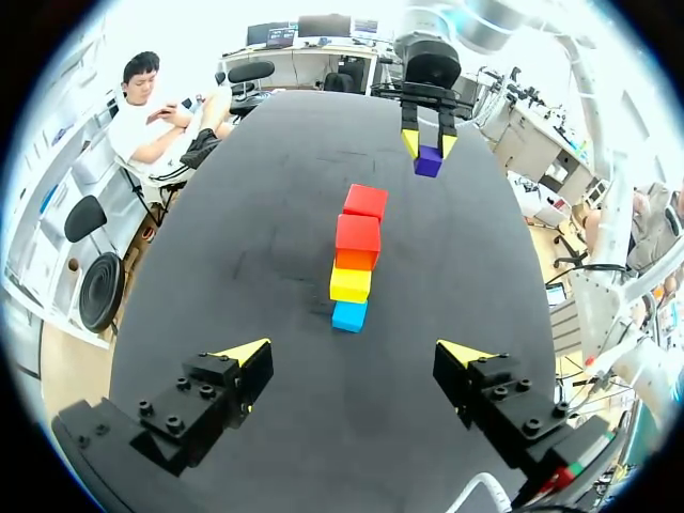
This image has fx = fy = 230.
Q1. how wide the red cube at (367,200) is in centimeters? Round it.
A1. 3 centimetres

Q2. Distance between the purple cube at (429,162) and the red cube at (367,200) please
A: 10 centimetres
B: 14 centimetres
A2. B

